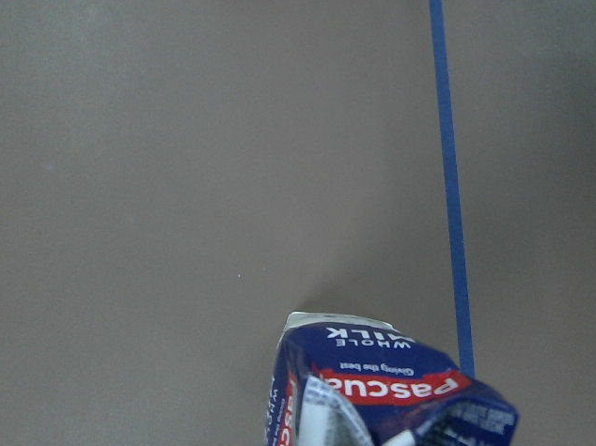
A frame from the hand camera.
The point at 426,51 sits 35 cm from the camera.
The point at 199,200 is at a depth of 33 cm.
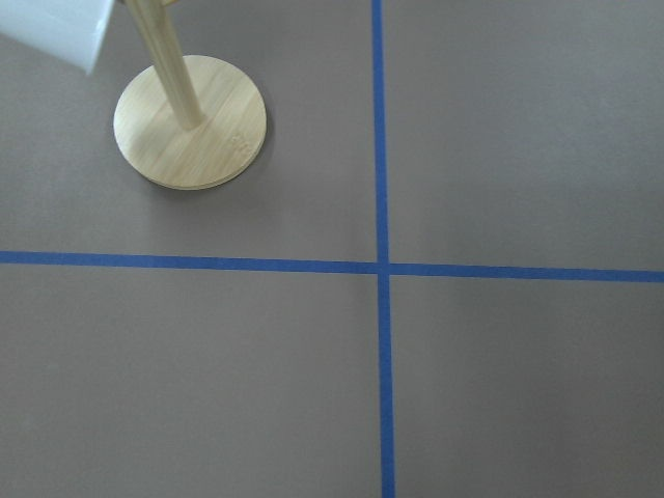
The point at 635,52 sits 44 cm from the camera.
The point at 543,356 is at a depth of 39 cm.
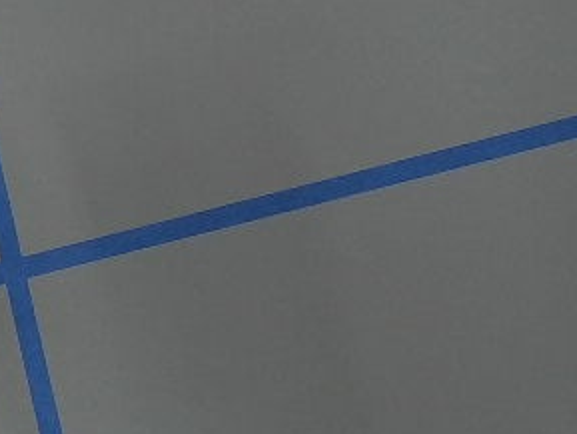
The point at 122,307 sits 42 cm from the camera.
The point at 148,173 is at a depth of 42 cm.
